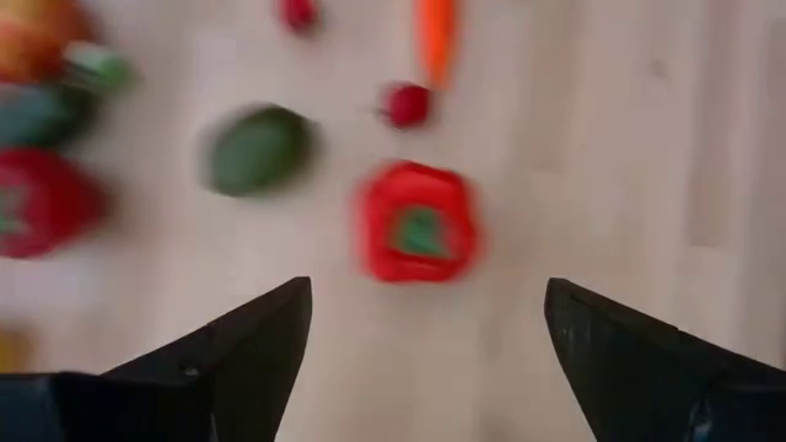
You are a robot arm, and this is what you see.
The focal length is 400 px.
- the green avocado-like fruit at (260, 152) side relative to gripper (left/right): left
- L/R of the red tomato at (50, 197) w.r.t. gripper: left
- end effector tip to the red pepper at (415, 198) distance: 11 cm
